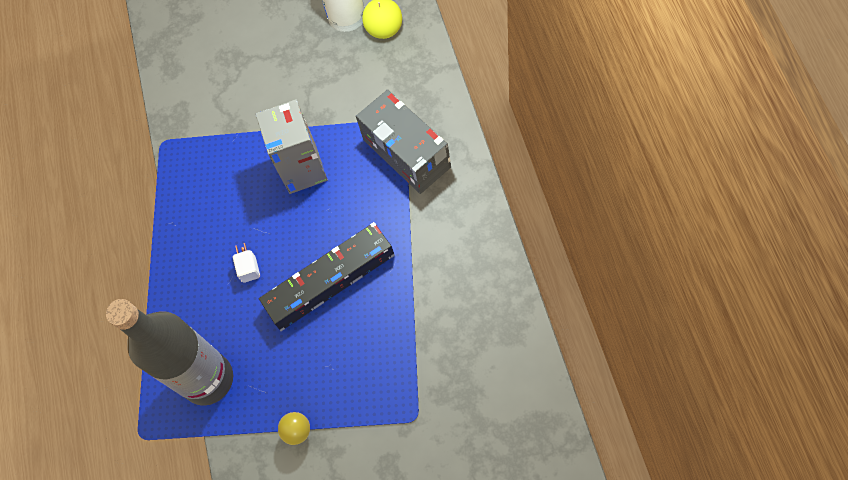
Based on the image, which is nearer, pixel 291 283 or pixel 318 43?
pixel 291 283

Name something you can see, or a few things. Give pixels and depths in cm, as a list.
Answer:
- box (404,141): 129.1 cm

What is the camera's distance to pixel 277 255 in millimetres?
1324

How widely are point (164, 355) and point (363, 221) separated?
1.254ft

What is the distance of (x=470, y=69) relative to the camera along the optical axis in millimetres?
2341

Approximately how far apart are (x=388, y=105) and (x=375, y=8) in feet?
0.627

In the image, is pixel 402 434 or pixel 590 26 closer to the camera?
pixel 402 434

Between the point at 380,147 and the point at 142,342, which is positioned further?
the point at 380,147

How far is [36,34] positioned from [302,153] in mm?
1614

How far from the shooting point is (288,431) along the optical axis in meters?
1.180

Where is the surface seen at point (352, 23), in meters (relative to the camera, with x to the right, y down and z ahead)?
(-0.115, -0.349, 1.453)

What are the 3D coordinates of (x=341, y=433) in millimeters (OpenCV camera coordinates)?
(-111, 261, 1216)

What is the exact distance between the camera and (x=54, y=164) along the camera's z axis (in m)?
2.352

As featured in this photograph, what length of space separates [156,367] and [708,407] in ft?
2.540

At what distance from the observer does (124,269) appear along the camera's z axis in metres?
2.215

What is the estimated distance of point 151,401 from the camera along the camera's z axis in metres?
1.257

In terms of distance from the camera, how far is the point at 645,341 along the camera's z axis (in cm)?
158.0

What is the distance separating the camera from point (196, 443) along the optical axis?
2031 millimetres
